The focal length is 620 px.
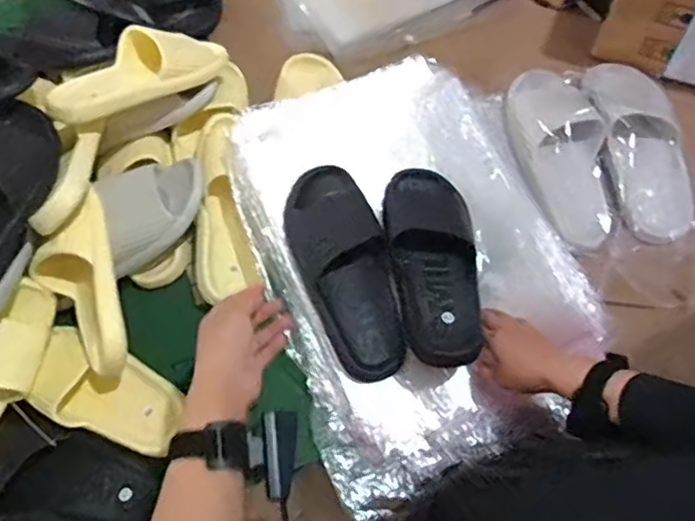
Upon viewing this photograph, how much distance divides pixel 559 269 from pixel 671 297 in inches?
6.07

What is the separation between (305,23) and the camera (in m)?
0.94

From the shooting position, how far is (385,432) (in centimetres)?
69.6

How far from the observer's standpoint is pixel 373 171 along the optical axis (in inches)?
30.70

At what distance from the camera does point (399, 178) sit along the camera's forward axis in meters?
0.76

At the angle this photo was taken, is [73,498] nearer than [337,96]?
Yes

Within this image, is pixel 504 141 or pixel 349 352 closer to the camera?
pixel 349 352

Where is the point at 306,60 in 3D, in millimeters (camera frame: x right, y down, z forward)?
(-59, -289, 904)

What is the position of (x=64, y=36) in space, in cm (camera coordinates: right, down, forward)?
(-35.1, -27.9, 79.8)

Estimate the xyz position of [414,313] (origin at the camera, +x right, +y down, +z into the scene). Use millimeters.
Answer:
(74, 58, 680)

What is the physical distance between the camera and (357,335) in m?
0.71

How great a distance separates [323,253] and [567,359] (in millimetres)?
291

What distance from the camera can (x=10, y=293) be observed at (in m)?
0.72

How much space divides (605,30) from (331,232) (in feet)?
1.58

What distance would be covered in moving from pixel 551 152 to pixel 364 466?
1.442ft

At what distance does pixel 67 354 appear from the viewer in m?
0.77

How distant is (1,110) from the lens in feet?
2.32

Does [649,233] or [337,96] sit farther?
[337,96]

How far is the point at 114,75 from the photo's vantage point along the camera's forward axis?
30.63 inches

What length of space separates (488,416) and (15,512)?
52.9 cm

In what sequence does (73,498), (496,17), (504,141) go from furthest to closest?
(496,17), (504,141), (73,498)

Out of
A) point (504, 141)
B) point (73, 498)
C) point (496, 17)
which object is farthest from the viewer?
point (496, 17)

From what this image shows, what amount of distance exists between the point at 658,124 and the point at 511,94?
0.19 m
